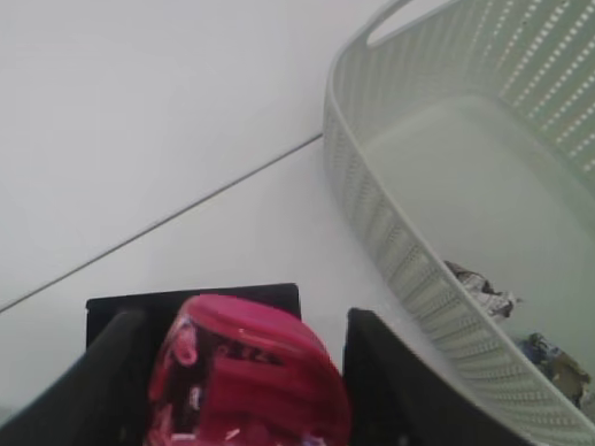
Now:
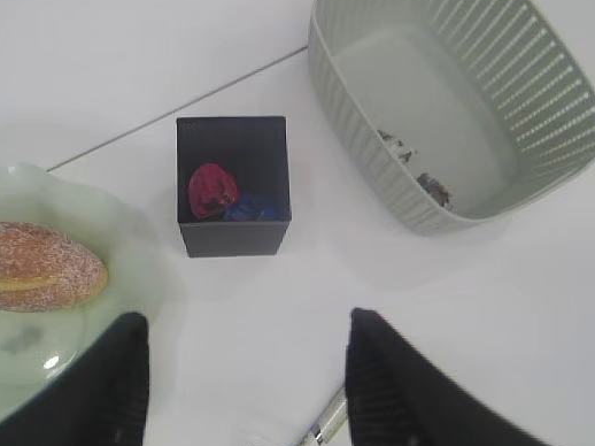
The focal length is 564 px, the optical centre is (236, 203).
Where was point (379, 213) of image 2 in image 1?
hidden
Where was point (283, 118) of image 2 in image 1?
[294, 286]
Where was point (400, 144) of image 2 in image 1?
[488, 288]
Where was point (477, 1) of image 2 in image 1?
[581, 56]
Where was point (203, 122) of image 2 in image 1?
[144, 304]
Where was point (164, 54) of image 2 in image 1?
[109, 160]
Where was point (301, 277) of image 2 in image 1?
out of view
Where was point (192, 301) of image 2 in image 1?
out of view
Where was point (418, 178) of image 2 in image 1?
[525, 344]
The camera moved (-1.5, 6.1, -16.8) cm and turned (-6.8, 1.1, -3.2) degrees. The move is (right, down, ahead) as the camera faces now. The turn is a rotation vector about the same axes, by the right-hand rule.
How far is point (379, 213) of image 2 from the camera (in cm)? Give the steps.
In image 1: hidden, so can't triangulate
Estimated depth ≈ 46.2 cm
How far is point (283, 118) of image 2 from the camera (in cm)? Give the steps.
In image 1: (294, 286)
Lens distortion: small
Corrected for the turn = (294, 286) rotated by (6.8, -1.1, 3.2) degrees = (280, 221)
Shift in y = 221 - 118 = 103 px
Pixels from centre = 221 - 203 = 18 px
Depth = (focal length × move down - pixels from centre × move ahead) / shift = (564 × 6.1 - 18 × (-16.8)) / 103 = (3440.4 - (-302.4)) / 103 = 3742.8 / 103 = 36.3 cm
